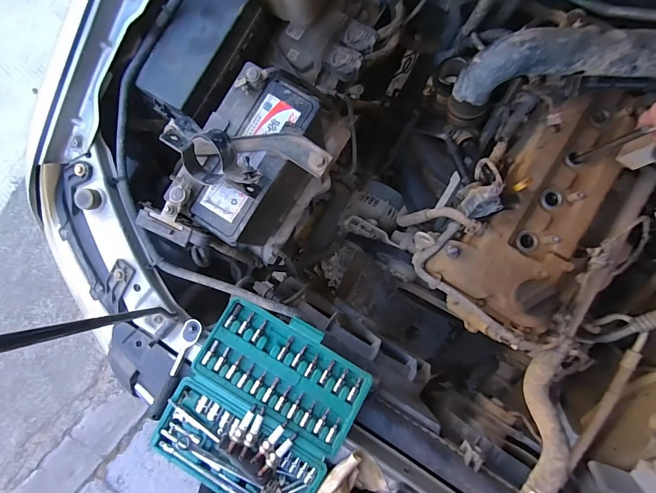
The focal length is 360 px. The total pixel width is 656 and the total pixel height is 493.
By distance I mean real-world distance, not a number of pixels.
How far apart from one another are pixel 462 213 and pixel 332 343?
0.982 ft

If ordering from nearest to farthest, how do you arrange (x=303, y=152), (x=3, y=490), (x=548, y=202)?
(x=303, y=152)
(x=548, y=202)
(x=3, y=490)

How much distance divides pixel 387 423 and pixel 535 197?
1.413 ft

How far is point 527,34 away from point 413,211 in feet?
1.044

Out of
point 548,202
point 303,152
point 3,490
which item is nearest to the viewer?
point 303,152

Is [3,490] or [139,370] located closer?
[139,370]

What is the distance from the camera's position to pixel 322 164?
482mm

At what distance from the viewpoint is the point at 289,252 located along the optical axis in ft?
3.422

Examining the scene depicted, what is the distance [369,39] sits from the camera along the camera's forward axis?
2.116 ft

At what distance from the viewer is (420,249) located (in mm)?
677

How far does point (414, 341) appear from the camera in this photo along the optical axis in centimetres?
155.6

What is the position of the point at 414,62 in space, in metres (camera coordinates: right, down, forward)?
(0.249, -0.539, 1.083)

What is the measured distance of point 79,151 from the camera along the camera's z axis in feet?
1.679

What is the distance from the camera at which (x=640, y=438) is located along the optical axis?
69.8 cm

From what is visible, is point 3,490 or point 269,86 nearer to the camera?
point 269,86

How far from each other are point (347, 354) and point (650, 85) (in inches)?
23.26

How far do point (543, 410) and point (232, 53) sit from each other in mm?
739

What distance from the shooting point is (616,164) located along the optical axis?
61.3cm

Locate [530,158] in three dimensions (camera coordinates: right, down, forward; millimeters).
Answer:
(334, -146, 627)

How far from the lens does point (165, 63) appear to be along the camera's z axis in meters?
0.519

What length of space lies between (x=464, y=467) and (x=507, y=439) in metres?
0.243

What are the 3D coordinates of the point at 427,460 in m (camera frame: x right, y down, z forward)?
(0.142, 0.311, 0.527)

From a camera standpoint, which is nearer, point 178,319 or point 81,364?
point 178,319
